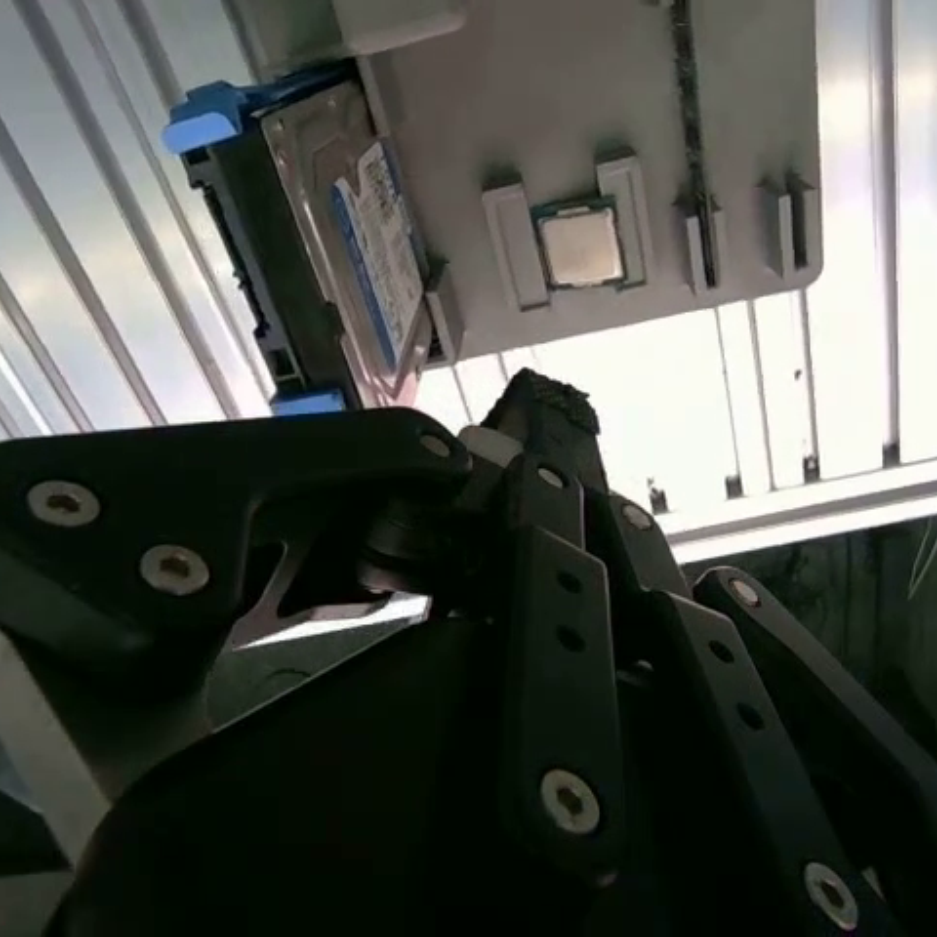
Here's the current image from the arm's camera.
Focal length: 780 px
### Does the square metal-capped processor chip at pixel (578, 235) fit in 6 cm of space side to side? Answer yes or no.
Yes.

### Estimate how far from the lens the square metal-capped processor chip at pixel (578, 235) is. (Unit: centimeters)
About 32.6 cm.

